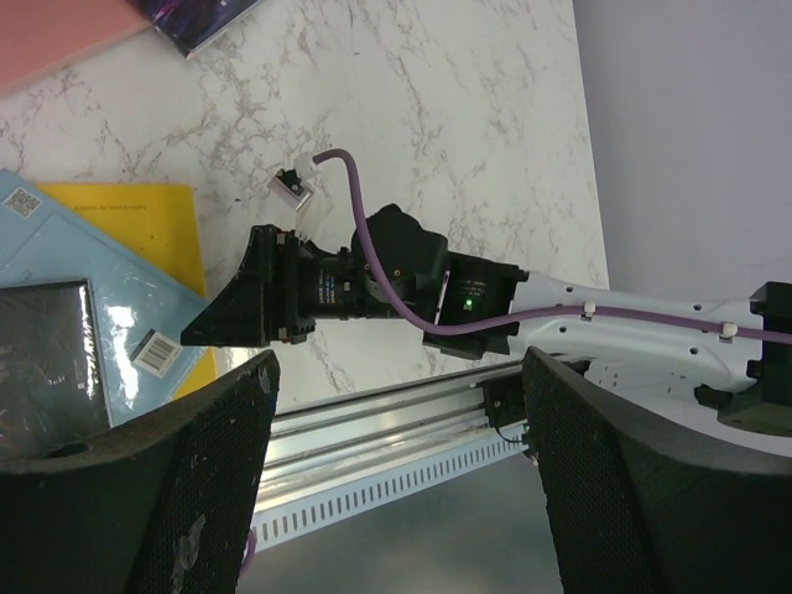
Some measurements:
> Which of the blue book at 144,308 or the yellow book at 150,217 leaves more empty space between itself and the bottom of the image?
The yellow book
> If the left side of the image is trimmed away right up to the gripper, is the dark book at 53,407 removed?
Yes
